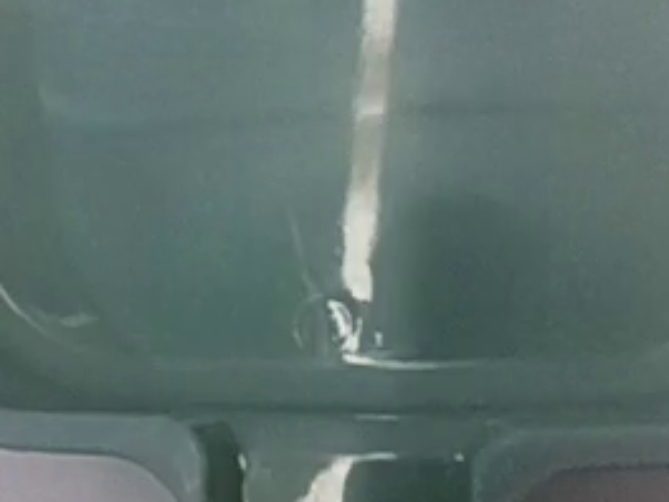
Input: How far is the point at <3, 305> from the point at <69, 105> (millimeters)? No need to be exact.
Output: 29 millimetres
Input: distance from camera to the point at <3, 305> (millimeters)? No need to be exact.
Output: 113 millimetres
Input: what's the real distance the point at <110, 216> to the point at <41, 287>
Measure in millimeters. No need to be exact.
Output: 14 millimetres
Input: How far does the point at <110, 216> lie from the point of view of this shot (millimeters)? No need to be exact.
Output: 114 millimetres
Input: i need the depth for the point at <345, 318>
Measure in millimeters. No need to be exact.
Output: 108 millimetres
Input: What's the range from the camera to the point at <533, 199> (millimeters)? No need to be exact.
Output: 106 millimetres
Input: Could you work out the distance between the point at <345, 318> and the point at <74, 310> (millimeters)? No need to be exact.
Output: 36 millimetres
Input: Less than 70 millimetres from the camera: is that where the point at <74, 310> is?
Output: no
